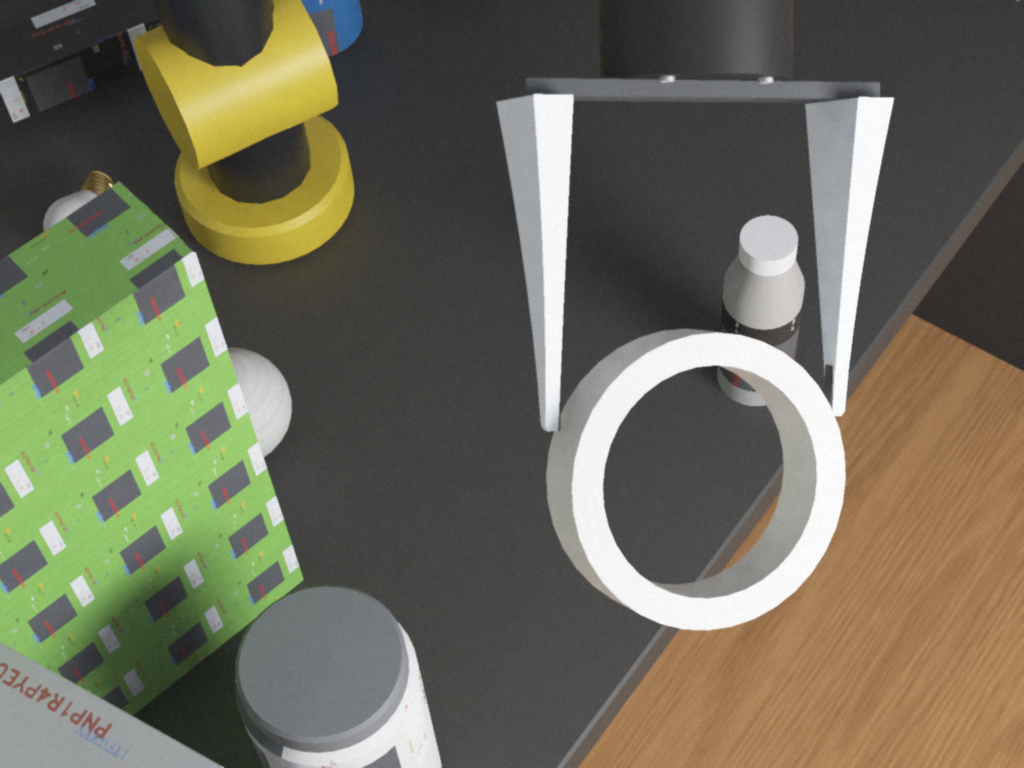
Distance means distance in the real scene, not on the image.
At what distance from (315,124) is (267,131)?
9.4cm

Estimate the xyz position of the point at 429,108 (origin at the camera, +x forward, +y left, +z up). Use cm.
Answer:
(116.9, 5.4, 18.0)

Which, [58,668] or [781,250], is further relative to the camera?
[781,250]

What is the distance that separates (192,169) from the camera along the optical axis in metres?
1.10

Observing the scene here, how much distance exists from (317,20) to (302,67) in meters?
0.16

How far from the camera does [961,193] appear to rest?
1.11 metres

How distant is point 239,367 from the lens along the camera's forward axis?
0.98m

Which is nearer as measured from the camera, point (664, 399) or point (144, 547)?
point (144, 547)

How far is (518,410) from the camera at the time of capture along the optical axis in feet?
3.40

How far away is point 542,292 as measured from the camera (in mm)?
558

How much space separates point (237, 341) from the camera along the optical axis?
3.526ft

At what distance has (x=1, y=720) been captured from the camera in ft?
2.34

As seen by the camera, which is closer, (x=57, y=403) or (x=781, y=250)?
(x=57, y=403)

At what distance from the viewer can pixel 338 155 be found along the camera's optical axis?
1.10m

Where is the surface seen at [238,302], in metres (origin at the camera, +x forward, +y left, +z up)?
(1.091, 0.167, 0.050)

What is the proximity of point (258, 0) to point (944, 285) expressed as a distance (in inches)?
37.66

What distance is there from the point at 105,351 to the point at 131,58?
50.3 cm
